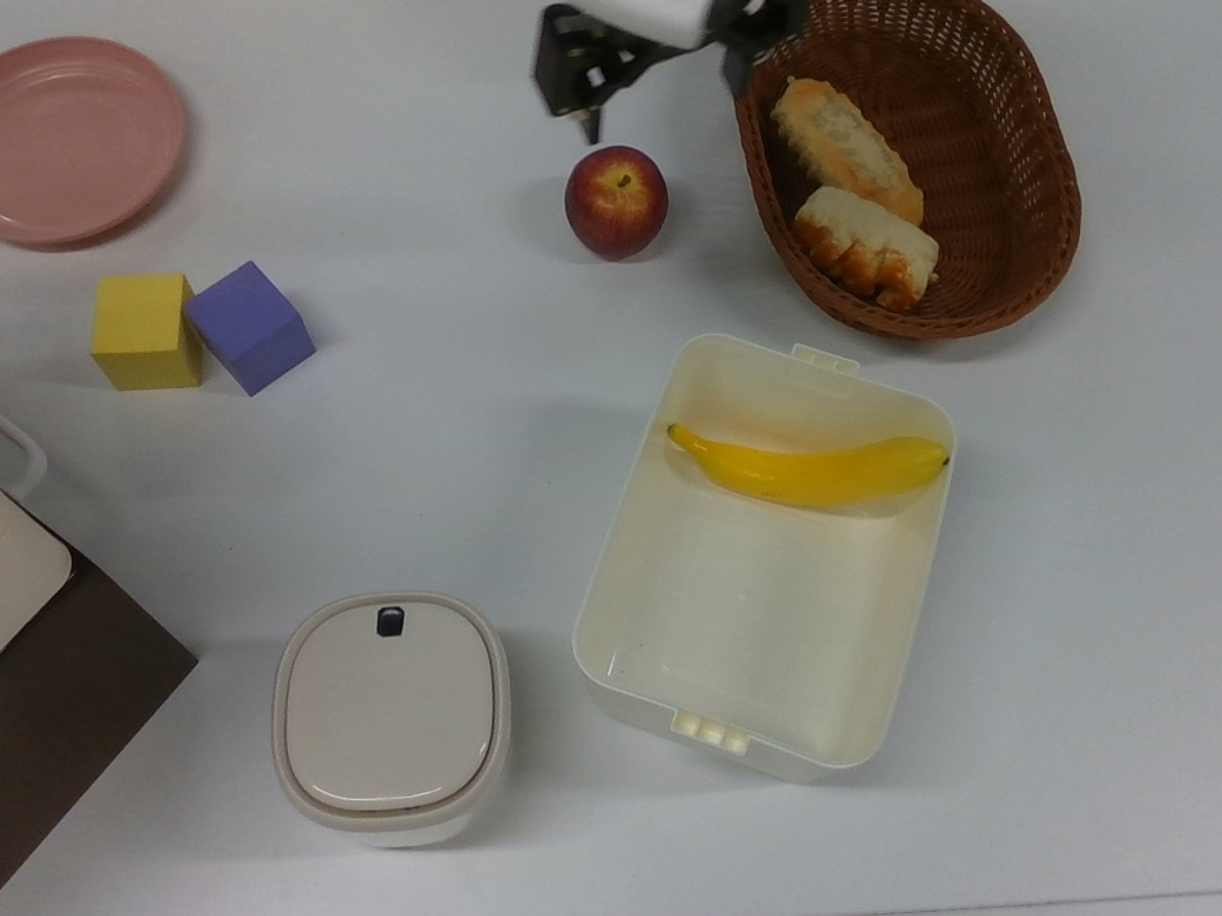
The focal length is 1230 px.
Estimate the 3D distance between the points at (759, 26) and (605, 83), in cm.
9.8
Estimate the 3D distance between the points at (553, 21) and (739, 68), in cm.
13.2
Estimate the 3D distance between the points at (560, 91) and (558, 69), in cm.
1.9
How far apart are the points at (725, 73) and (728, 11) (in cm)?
13.4
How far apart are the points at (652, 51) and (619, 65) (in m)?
0.03
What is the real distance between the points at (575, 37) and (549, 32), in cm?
2.1
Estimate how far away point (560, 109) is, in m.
0.66
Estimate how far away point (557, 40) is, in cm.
61.2
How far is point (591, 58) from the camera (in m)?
0.66
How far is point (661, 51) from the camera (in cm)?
63.0
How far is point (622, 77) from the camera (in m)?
0.64
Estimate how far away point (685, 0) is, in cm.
50.6
